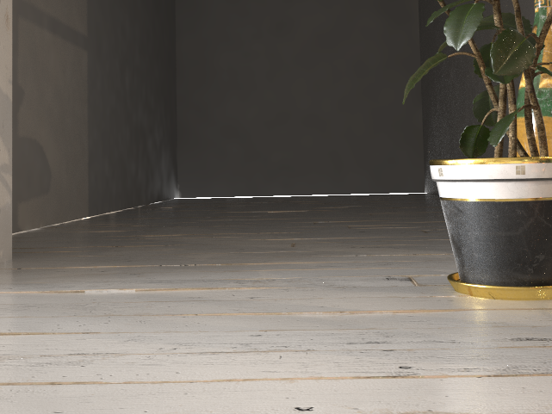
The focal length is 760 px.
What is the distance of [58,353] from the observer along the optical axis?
4.10ft

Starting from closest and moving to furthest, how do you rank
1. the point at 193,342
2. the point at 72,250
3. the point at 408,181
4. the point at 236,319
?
the point at 193,342 < the point at 236,319 < the point at 72,250 < the point at 408,181

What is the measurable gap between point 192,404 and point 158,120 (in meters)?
6.40

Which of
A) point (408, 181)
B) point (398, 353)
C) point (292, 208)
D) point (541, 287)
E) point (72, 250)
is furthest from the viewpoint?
point (408, 181)

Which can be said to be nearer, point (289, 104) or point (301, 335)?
point (301, 335)

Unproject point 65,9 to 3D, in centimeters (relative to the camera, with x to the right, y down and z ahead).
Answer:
(-126, -118, 447)

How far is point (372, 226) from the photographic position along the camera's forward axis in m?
3.64

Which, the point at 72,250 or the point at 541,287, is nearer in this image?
the point at 541,287

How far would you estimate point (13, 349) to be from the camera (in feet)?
4.23

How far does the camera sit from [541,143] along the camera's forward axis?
1.65 meters

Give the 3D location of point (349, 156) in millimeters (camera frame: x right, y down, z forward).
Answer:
(783, -543, 8124)

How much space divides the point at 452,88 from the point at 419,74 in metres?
4.65

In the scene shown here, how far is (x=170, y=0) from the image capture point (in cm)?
782

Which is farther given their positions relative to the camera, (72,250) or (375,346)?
(72,250)

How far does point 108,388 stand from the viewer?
1.04m

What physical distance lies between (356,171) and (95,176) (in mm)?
3650

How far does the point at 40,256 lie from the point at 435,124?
518cm

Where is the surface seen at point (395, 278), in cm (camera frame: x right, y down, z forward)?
(30, 18, 195)

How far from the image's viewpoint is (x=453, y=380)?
3.38 ft

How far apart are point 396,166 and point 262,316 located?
22.1ft

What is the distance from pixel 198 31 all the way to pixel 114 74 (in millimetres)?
2697

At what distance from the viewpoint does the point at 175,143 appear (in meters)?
8.08

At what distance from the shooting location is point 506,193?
1570 millimetres
